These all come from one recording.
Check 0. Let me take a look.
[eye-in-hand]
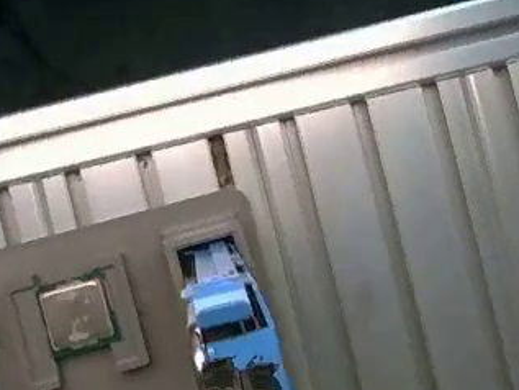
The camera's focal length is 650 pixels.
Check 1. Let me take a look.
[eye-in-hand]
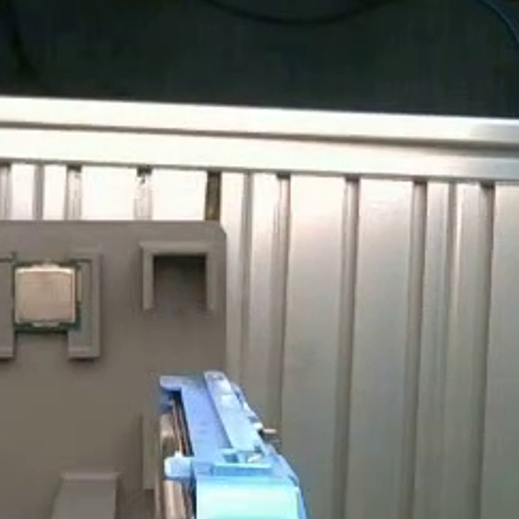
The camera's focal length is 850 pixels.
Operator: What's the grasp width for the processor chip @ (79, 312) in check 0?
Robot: 3.3 centimeters
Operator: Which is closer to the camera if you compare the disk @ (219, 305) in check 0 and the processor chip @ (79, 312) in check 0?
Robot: The disk
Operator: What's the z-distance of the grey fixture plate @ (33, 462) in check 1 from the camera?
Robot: 47.3 centimeters
